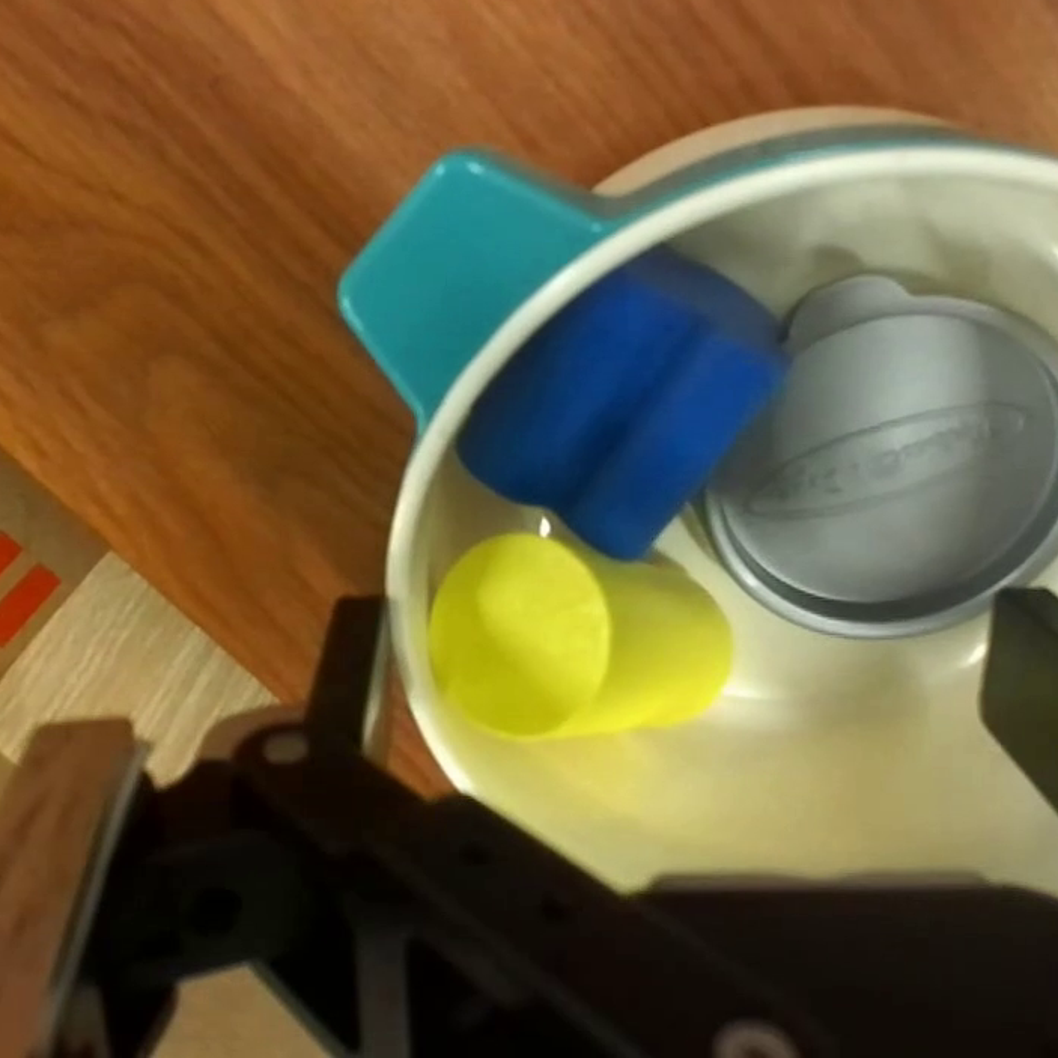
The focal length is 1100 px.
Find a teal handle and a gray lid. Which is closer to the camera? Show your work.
Teal handle: pixel (491, 224), depth ≈ 13.6 cm
Gray lid: pixel (899, 488), depth ≈ 19.6 cm
Compare the depths: 13.6 < 19.6
Answer: teal handle
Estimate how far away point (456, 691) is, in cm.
15.9
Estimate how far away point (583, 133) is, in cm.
18.3
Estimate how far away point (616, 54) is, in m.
0.177
